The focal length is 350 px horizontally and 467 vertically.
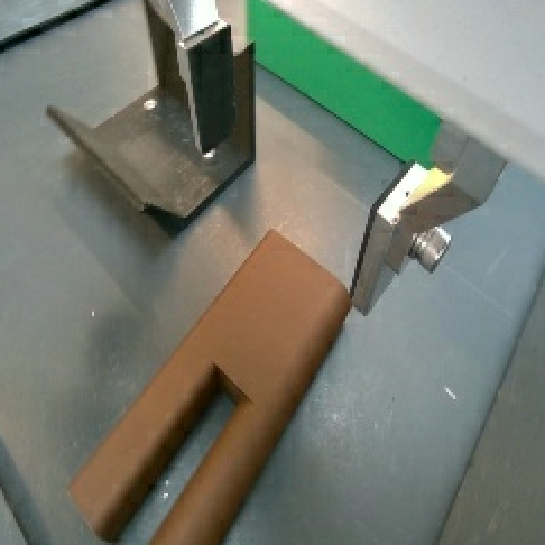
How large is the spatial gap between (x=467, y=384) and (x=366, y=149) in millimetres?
164

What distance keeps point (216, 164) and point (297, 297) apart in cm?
12.1

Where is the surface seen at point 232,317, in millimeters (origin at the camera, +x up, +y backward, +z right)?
(-18, -193, -22)

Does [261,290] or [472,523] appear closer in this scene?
[472,523]

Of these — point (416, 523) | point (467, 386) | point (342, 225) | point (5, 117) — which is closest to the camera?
point (416, 523)

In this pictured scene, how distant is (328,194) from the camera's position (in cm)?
27.4

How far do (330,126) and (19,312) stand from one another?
0.860ft

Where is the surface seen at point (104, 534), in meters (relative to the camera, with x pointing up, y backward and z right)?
(-0.085, -0.149, -0.073)

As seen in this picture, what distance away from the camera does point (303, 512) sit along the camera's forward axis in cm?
17.1

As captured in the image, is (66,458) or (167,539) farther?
(66,458)

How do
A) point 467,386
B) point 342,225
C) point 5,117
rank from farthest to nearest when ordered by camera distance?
point 5,117 > point 342,225 > point 467,386

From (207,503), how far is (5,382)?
0.445 ft

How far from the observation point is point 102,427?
0.613 feet

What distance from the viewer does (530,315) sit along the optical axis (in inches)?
8.51

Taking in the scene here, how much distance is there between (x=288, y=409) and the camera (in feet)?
0.58

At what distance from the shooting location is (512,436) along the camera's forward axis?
172 mm

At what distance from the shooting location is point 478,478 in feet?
0.55

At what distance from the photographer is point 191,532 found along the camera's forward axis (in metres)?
0.15

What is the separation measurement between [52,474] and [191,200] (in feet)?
0.50

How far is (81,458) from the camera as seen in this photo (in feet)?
0.59

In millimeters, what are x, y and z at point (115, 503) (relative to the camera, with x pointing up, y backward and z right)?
(-76, -151, -69)

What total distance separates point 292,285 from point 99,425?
0.12 metres

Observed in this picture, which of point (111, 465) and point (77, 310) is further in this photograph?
point (77, 310)
